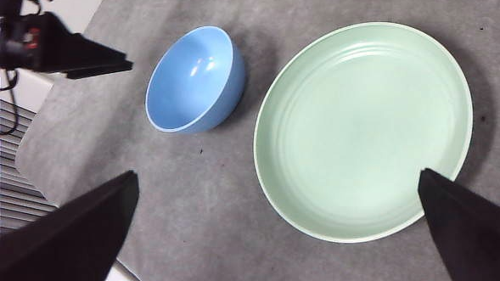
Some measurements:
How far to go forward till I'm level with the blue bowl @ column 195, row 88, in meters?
0.358 m
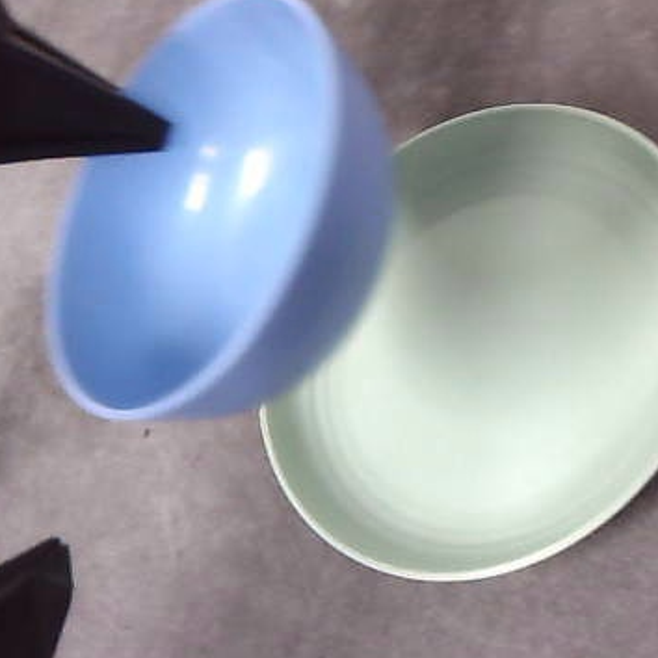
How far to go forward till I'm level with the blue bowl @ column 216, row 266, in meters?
0.219 m
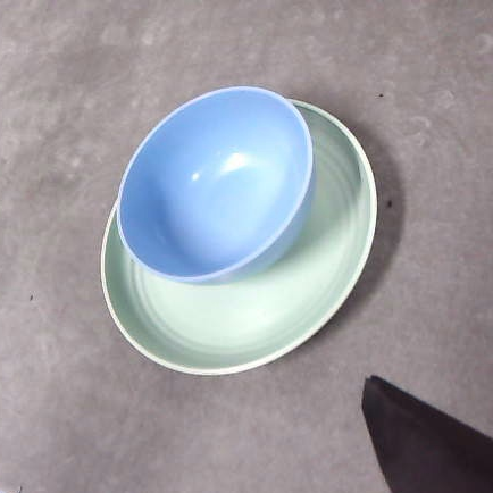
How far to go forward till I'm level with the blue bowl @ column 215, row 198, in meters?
0.272 m
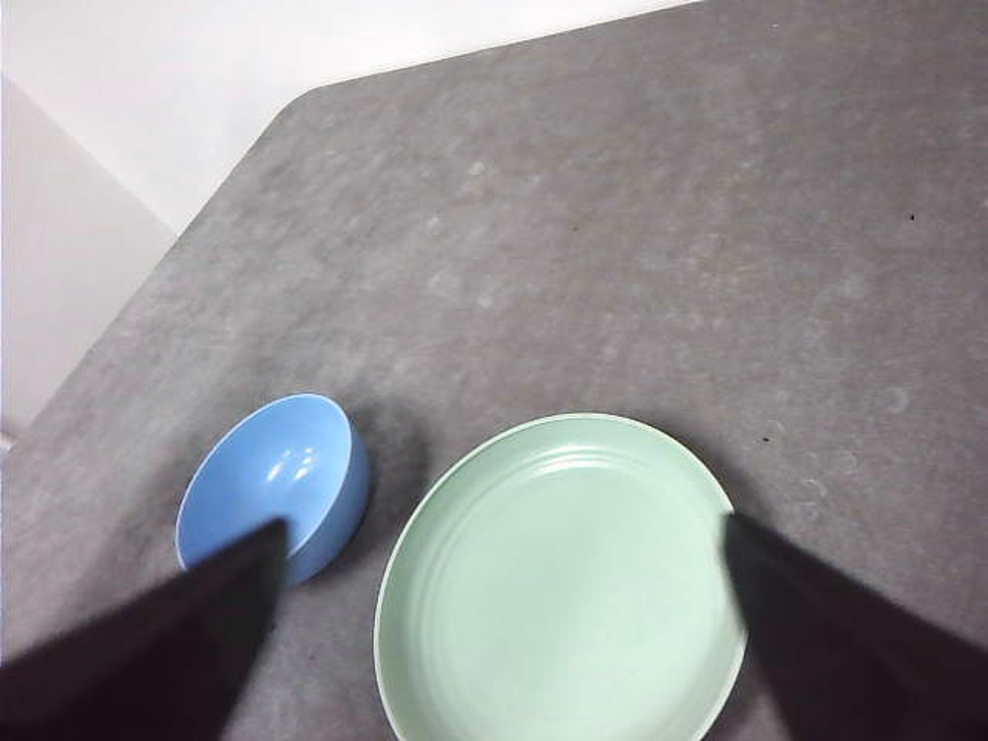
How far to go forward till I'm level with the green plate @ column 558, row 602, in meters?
0.186 m
